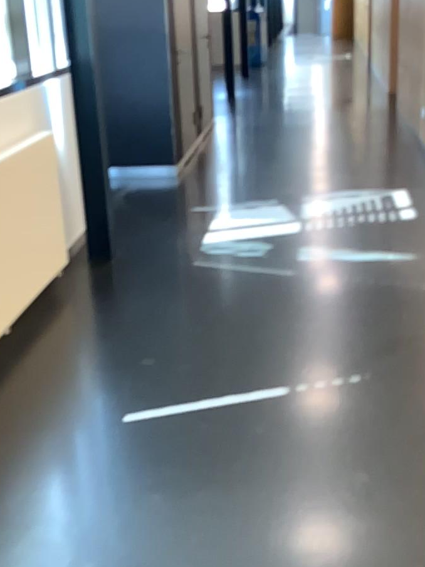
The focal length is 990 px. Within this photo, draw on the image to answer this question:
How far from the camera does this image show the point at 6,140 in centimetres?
502

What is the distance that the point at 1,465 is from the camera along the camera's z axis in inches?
137

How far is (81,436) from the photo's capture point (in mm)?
3690

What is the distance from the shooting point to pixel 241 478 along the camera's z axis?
3.31m

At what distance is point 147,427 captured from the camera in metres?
3.74

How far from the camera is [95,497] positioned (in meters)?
3.22

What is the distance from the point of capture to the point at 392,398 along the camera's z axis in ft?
12.7

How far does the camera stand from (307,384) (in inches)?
160
